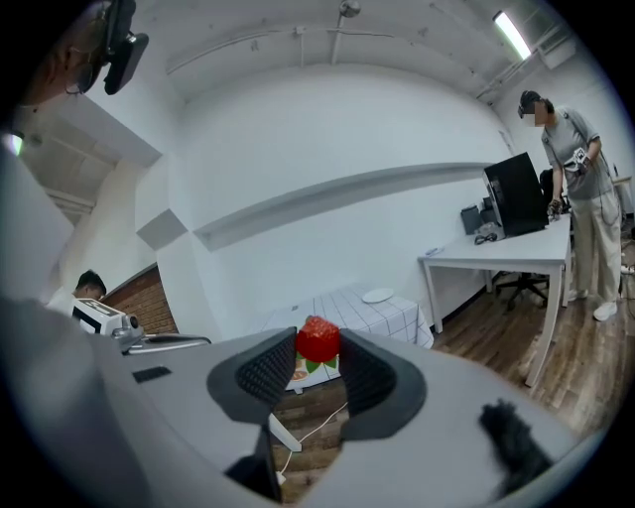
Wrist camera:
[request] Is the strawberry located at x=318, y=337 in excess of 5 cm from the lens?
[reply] yes
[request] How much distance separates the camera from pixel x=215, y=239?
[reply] 101.2 cm
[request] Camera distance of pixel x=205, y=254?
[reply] 94.5 cm
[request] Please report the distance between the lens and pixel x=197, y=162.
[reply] 85.4 cm
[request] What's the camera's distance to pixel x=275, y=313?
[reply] 94.3 cm
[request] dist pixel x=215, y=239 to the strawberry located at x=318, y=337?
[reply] 122.3 cm
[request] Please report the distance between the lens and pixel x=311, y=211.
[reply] 106.2 cm
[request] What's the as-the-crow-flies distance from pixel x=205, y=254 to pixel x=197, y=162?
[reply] 72.1 cm
